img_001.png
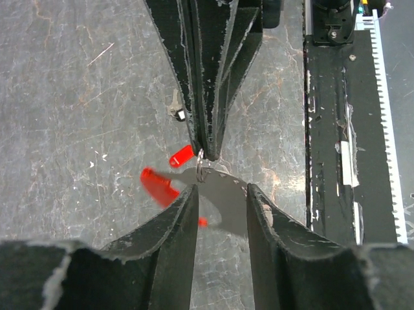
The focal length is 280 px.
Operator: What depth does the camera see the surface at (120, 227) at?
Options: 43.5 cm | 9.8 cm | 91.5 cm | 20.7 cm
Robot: 43.5 cm
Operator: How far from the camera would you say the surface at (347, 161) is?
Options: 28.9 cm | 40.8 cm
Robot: 40.8 cm
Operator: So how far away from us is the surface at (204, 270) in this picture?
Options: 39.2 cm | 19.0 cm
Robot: 39.2 cm
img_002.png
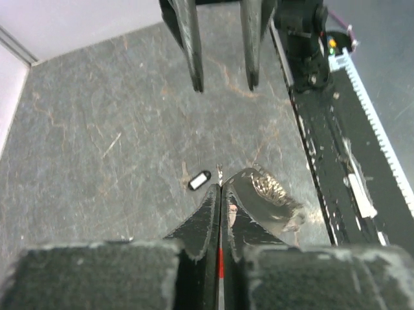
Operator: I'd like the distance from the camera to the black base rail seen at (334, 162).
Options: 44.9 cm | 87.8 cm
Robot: 44.9 cm
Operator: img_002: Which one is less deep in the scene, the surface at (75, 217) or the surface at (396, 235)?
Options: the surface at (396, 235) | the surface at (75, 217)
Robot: the surface at (396, 235)
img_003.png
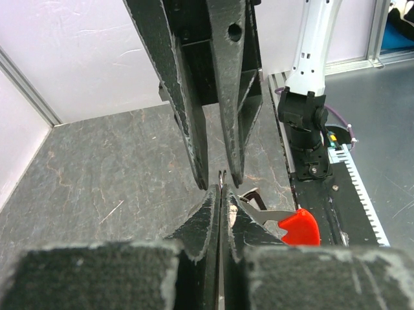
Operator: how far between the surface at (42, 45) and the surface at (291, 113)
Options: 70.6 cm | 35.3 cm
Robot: 70.6 cm
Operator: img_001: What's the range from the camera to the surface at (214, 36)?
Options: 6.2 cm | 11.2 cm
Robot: 11.2 cm
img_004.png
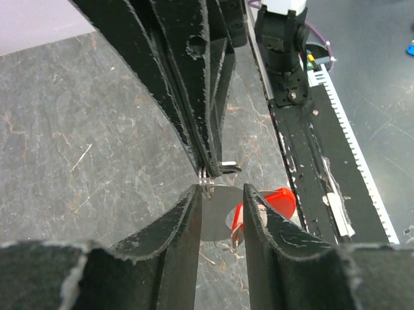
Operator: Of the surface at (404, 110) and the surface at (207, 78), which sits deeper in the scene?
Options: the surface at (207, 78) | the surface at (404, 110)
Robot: the surface at (404, 110)
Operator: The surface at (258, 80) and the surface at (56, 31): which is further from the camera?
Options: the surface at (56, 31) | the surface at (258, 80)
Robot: the surface at (56, 31)
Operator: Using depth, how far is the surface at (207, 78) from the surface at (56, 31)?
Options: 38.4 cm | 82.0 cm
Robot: 82.0 cm
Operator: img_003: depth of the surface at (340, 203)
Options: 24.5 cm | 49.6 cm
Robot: 49.6 cm
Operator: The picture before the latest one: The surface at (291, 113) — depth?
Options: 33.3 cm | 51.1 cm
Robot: 51.1 cm
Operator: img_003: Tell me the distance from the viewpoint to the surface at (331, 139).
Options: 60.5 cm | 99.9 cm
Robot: 60.5 cm
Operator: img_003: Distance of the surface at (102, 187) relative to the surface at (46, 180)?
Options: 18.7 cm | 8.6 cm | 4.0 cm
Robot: 18.7 cm
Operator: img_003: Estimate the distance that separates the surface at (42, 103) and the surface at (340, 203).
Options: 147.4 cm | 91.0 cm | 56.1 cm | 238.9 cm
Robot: 91.0 cm
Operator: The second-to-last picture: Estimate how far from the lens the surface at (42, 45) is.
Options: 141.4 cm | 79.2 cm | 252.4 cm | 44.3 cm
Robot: 79.2 cm
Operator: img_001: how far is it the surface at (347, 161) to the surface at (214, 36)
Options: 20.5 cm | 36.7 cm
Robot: 36.7 cm
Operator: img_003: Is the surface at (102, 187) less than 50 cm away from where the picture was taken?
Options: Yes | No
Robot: No
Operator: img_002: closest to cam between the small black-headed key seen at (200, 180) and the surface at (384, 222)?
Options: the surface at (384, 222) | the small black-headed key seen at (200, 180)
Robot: the surface at (384, 222)
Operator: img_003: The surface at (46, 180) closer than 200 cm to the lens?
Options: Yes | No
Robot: Yes
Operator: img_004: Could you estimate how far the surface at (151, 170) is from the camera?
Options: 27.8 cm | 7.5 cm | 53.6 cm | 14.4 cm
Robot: 53.6 cm
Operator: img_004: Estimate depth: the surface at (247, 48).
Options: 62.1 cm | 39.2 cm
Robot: 62.1 cm
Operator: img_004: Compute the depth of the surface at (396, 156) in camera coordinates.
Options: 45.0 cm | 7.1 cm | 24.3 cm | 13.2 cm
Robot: 45.0 cm
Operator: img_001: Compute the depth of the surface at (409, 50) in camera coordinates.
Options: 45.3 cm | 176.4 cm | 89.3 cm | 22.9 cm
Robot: 45.3 cm
